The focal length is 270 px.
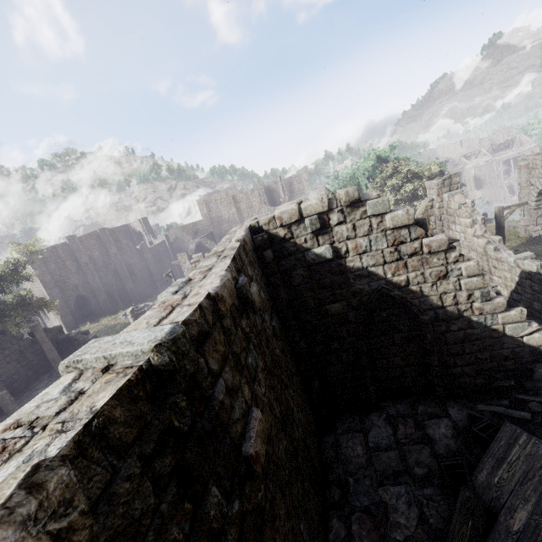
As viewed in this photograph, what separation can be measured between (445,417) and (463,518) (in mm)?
2905

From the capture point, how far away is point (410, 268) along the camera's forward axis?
7203 mm

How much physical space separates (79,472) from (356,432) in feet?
29.0

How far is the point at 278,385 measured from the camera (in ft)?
16.6

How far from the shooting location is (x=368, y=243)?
7051mm

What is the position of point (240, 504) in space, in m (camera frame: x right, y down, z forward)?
(-0.28, 2.12, 2.47)

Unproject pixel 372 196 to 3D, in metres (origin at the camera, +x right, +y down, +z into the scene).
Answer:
(2.53, -1.88, 6.78)

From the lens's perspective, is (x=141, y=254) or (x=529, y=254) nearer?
(x=529, y=254)

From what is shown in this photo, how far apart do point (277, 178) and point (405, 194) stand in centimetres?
3194

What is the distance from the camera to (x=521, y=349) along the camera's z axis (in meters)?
7.69

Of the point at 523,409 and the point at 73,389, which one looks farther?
the point at 523,409

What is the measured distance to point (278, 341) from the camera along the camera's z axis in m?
6.26

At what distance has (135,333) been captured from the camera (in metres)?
2.03

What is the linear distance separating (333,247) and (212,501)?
599 centimetres

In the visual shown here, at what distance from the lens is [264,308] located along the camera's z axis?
18.7 ft

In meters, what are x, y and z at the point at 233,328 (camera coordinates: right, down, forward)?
(-0.47, 0.71, 3.38)

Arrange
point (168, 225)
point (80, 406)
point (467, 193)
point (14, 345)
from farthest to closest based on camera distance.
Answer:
1. point (467, 193)
2. point (168, 225)
3. point (14, 345)
4. point (80, 406)

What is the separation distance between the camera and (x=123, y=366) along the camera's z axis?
5.55ft

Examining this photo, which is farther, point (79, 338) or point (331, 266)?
point (79, 338)

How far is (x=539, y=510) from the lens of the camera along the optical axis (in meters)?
5.09

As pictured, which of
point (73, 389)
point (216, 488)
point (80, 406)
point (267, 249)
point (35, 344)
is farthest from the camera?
point (35, 344)

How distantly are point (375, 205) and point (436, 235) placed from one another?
184 cm

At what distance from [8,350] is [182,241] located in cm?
3386
